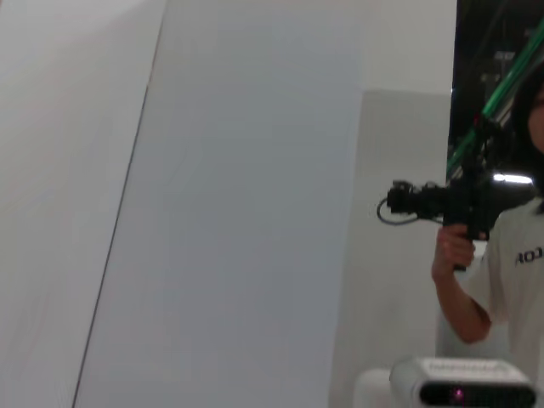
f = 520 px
From where the picture was taken, pixel 166,14 is about 958 mm away.
Pixel 166,14 and the person at 510,272 are 876 mm apart.
From the lens, the person at 510,272 is about 1119 mm away.
Along the optical axis, pixel 303,252 is offset behind pixel 85,86 by 112 mm.
Of pixel 525,31 and pixel 191,184, the more remote from the camera is pixel 525,31.
Seen from the camera, pixel 189,137 lies at a depth of 894 mm.
